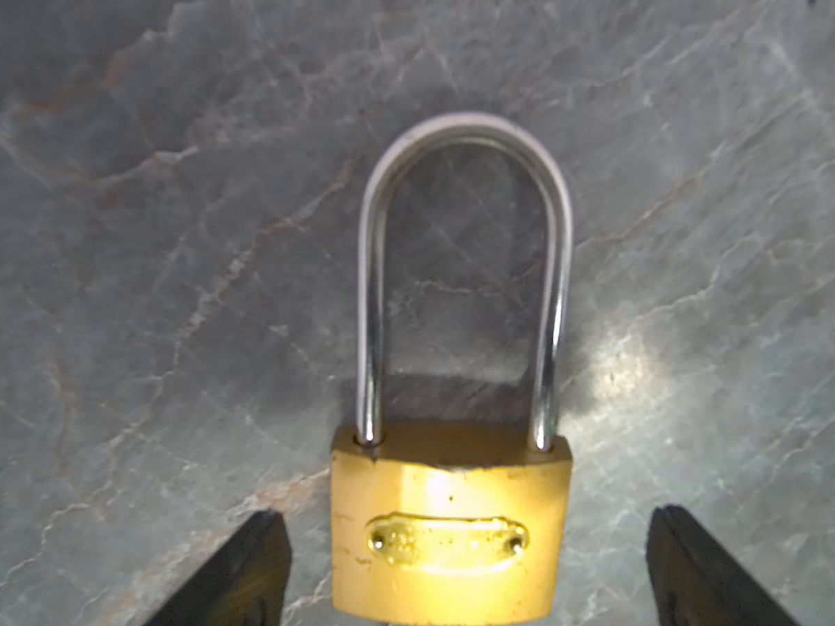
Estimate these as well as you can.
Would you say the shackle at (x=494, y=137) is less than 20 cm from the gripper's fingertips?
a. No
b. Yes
b
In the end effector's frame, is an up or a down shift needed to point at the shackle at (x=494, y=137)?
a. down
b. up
b
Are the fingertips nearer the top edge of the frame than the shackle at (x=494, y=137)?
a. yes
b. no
b
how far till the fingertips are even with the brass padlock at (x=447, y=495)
1.2 cm
